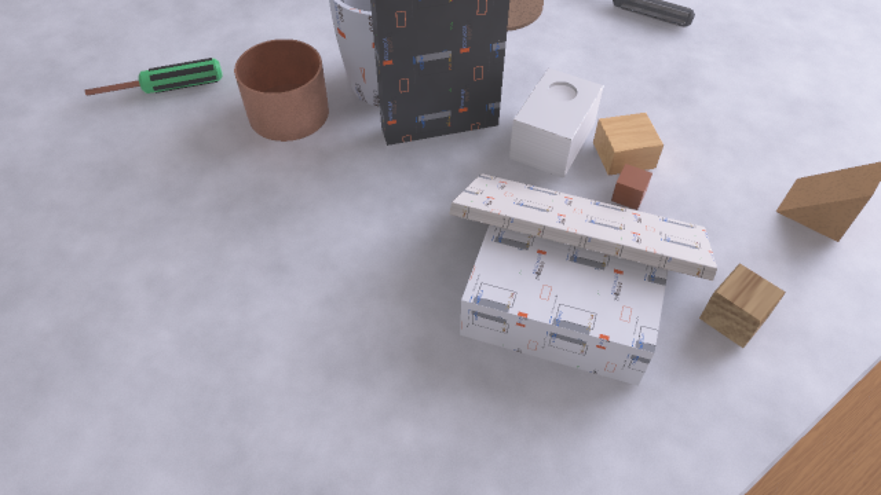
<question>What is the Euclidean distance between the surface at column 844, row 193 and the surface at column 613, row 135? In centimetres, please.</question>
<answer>16.7 cm</answer>
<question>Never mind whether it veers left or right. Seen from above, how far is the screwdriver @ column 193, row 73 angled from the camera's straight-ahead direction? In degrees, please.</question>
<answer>73°</answer>
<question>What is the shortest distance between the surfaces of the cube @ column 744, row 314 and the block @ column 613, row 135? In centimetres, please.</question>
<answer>11.9 cm</answer>
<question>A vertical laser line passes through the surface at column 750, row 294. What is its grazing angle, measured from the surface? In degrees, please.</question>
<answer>90°</answer>
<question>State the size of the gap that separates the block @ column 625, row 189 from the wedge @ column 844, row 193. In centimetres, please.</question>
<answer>9.7 cm</answer>
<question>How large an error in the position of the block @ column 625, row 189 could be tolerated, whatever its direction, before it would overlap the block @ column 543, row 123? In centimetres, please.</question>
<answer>4.1 cm</answer>
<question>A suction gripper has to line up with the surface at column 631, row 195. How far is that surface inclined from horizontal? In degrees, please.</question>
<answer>89°</answer>
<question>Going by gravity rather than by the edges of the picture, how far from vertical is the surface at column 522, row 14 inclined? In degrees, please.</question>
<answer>89°</answer>
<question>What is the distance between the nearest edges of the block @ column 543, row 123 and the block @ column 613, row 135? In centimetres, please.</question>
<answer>0.6 cm</answer>
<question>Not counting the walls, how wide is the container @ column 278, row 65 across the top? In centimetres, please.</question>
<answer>6.5 cm</answer>
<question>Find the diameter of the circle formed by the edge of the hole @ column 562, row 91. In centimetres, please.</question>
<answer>2.4 cm</answer>
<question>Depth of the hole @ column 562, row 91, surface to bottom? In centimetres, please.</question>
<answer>0.3 cm</answer>
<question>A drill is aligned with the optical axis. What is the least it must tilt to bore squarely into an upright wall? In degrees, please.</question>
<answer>53°</answer>
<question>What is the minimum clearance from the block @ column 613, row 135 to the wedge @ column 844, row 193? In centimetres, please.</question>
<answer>9.4 cm</answer>
